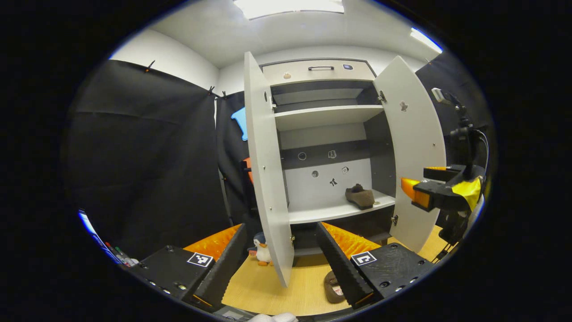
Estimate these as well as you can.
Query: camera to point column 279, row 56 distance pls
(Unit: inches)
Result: Roughly 71.0 in.
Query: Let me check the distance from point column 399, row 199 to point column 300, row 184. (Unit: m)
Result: Roughly 0.522 m.
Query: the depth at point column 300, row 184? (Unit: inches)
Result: Roughly 30.9 in.
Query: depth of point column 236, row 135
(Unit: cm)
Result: Roughly 136.3 cm.
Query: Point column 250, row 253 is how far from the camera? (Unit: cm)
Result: Roughly 65.4 cm.
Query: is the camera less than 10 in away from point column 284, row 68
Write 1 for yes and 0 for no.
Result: 0
